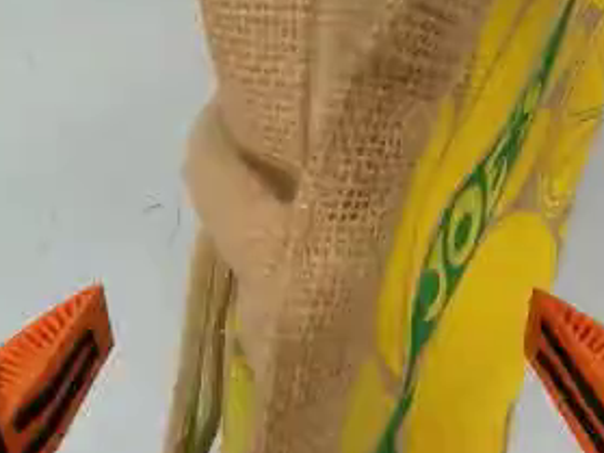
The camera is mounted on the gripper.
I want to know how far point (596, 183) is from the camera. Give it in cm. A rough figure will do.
Depth: 34 cm.
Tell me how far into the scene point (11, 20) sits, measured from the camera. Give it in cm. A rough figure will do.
Estimated at 40 cm.
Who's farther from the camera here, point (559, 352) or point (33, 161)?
Point (33, 161) is further.
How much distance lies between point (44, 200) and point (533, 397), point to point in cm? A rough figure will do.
Around 42 cm, point to point.
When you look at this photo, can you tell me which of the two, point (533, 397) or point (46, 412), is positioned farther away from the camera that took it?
Point (533, 397) is further.
